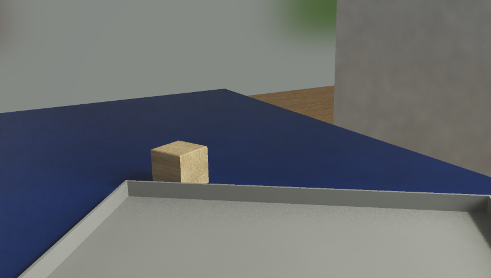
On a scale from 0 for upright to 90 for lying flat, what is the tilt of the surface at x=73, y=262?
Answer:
90 deg.
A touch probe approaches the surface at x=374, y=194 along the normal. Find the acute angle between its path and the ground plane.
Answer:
0 deg.
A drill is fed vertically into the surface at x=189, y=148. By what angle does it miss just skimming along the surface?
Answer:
89 deg.
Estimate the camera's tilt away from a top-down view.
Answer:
74 deg.
